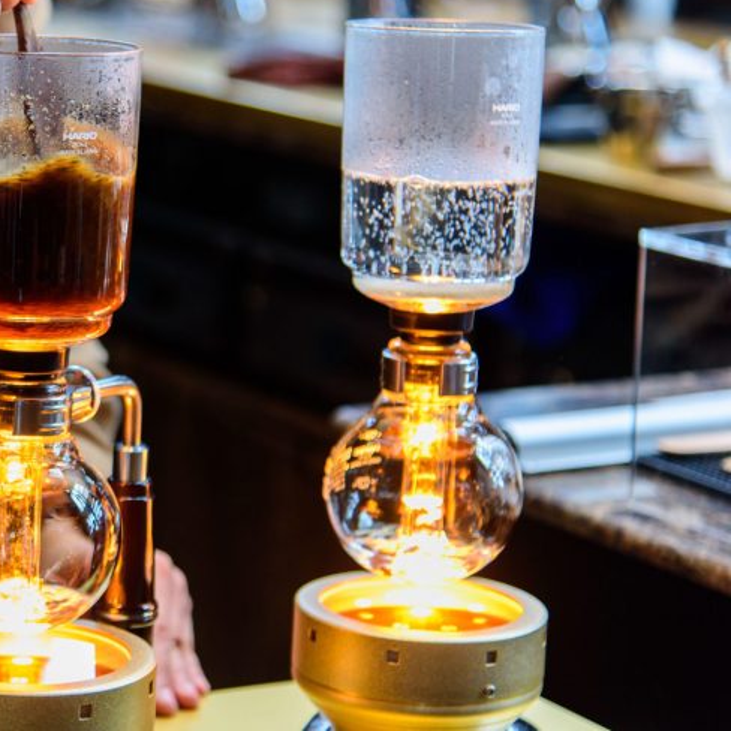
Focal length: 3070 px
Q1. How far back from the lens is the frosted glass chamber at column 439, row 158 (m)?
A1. It's about 1.272 metres away.

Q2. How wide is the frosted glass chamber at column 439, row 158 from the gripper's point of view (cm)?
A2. Around 7.9 centimetres across.

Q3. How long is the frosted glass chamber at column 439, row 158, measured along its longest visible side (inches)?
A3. It measures roughly 4.7 inches.

